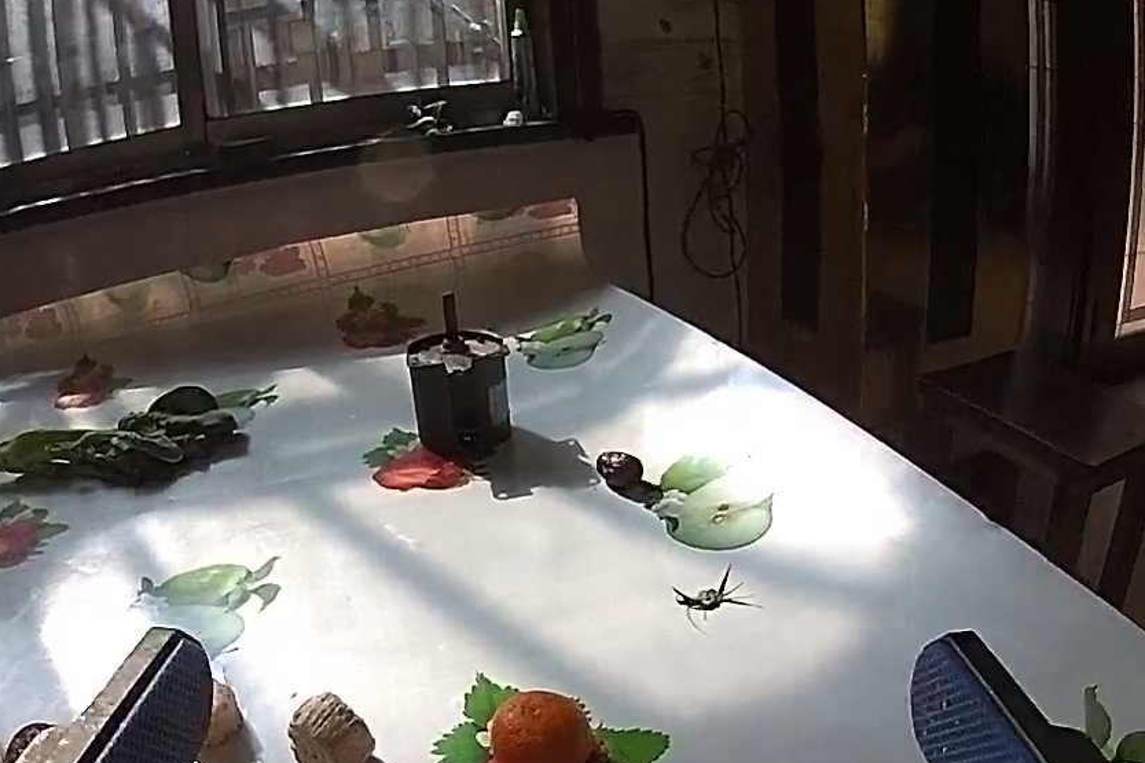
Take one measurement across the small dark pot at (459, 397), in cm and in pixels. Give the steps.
Real size ≈ 5.7 cm
Edge pixels: (409, 381), (505, 377)
Size in pixels = √((505 - 409)² + (381 - 377)²) = 96 px
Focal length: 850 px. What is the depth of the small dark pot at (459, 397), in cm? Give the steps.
Distance from the camera = focal length × real size / size in pixels = 850 × 5.7 / 96 = 50.5 cm
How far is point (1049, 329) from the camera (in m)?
2.11
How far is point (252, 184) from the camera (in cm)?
129.0
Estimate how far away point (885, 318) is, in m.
1.37
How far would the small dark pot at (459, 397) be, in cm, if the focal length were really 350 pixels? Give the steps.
Distance from the camera = focal length × real size / size in pixels = 350 × 5.7 / 96 = 20.8 cm
